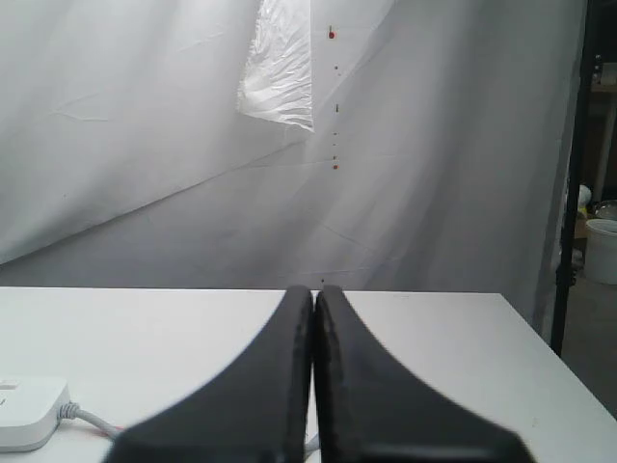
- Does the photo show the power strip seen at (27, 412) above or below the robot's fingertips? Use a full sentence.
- In the photo, the power strip seen at (27, 412) is below the robot's fingertips.
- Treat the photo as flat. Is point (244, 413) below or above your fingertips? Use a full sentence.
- Point (244, 413) appears below the fingertips in the photo.
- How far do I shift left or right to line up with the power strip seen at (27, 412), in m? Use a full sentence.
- Measured left/right from the fingertips, the power strip seen at (27, 412) sits 0.230 metres left.
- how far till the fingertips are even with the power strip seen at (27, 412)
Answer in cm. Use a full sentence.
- Along the gripper's pointing direction, the power strip seen at (27, 412) lies ahead of the fingertips by 21.4 centimetres.
